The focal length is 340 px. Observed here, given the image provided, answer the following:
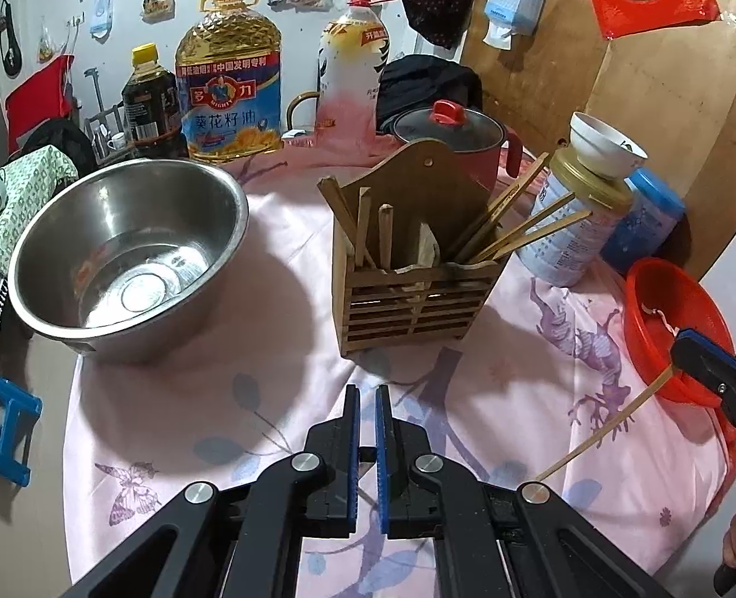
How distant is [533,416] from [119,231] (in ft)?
1.78

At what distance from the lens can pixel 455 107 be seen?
0.41 metres

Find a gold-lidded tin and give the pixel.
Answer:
(572, 231)

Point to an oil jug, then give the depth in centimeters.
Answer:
(230, 81), 38.1 centimeters

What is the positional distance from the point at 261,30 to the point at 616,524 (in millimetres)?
766

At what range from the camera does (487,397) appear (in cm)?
33.1

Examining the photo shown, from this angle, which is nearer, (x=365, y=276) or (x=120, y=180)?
(x=365, y=276)

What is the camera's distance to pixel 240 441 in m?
0.27

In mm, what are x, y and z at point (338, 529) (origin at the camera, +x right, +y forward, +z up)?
(-7, 65, -52)

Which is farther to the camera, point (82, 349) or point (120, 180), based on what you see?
point (120, 180)

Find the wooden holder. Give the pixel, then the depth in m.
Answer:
(415,277), 0.273 m

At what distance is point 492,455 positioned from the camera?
0.954 ft

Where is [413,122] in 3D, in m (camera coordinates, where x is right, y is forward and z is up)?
(0.066, 0.454, 0.259)

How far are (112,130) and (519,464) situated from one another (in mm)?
2651

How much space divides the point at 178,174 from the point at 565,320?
53.9cm

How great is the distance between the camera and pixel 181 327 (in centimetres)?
28.8

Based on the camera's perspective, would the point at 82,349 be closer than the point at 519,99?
Yes

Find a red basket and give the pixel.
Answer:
(671, 320)

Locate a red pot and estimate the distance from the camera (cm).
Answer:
(450, 132), 42.0 cm

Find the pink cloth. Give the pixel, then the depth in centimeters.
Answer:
(187, 405), 28.3 centimeters

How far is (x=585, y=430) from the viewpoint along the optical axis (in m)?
0.31

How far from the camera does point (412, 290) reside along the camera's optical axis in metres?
0.29

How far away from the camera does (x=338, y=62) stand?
16.18 inches
